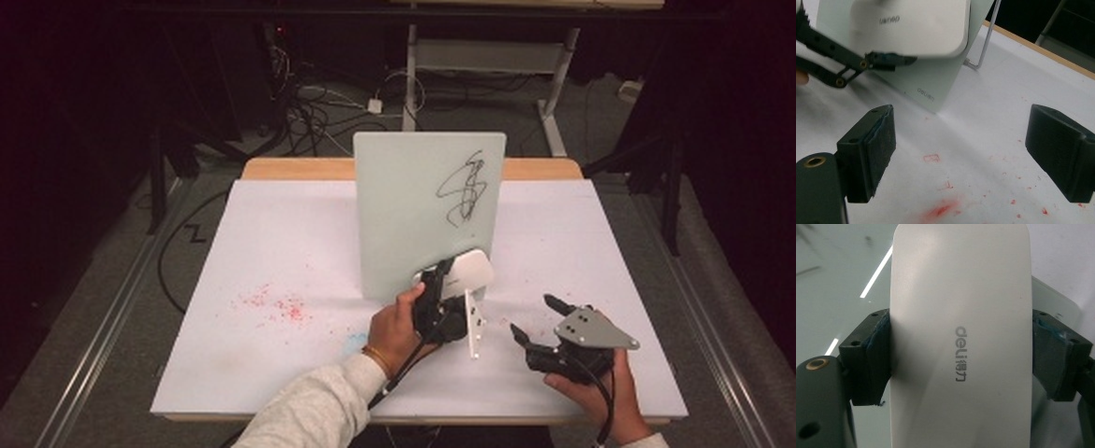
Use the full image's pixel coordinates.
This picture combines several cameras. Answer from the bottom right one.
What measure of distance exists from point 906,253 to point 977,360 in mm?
56

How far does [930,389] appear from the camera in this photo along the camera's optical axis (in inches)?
3.43

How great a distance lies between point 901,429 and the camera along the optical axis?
0.291 ft

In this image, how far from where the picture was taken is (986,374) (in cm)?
8.6

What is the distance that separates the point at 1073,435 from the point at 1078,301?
0.085 m

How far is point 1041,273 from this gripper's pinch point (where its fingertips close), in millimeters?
120

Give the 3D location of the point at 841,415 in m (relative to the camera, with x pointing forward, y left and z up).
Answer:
(0.049, 0.025, -0.019)

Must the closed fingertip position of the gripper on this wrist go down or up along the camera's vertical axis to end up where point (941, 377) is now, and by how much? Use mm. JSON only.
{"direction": "down", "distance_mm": 22}

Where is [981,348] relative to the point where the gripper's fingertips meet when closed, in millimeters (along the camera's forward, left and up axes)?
(-22, -10, -10)

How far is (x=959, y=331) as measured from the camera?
8.6 centimetres

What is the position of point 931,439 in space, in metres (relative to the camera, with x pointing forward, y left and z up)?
(0.088, 0.006, -0.045)

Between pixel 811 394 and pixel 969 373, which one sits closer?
pixel 811 394

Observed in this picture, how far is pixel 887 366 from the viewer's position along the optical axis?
3.35 inches

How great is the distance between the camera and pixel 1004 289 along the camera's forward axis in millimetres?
85

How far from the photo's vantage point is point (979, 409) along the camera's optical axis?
87mm

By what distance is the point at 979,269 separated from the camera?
0.087 m

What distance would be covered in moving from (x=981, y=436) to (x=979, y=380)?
0.081 feet

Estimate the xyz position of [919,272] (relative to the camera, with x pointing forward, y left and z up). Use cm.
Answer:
(8.9, 1.1, 2.8)

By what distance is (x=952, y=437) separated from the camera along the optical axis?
0.088 metres

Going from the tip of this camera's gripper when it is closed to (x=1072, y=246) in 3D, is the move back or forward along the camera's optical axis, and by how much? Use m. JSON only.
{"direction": "forward", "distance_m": 0.057}

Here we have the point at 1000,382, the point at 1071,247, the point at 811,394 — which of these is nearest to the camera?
the point at 811,394

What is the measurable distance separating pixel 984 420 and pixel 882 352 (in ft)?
0.169

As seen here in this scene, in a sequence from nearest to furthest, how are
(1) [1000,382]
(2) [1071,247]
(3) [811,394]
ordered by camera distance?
(3) [811,394], (1) [1000,382], (2) [1071,247]

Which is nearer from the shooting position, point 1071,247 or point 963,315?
point 963,315
